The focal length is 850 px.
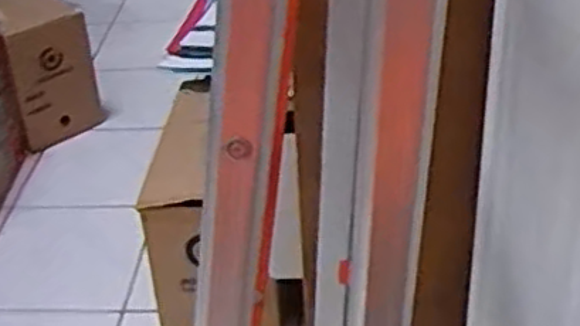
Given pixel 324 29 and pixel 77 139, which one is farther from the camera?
pixel 77 139

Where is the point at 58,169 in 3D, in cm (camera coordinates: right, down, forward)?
(-48.0, 1.3, 174.0)

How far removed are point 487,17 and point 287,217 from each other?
1.330ft

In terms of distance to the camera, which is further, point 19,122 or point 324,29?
point 19,122

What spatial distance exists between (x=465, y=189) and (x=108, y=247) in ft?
2.36

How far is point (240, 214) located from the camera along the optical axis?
0.54m

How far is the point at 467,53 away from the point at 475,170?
161 millimetres

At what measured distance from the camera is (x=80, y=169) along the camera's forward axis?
172.1cm

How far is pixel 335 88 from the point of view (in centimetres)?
101.3

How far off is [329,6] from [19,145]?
101.4cm

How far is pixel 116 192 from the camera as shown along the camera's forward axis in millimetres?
1655

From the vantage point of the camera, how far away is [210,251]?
54.9 cm

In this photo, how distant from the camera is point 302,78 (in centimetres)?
101.2

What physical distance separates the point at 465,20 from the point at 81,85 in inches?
42.94

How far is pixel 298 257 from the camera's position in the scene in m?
1.22

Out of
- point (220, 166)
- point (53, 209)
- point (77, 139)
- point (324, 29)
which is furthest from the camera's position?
point (77, 139)

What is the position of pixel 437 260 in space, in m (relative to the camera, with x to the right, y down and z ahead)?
(0.189, 0.125, 1.116)

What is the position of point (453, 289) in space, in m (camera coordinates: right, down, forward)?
(0.215, 0.168, 1.149)

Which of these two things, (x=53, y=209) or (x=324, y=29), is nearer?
(x=324, y=29)

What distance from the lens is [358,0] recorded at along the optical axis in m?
0.93

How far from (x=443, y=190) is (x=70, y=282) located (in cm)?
73.0

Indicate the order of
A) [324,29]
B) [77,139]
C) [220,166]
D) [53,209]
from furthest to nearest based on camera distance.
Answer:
1. [77,139]
2. [53,209]
3. [324,29]
4. [220,166]

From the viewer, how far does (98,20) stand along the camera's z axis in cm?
226.8
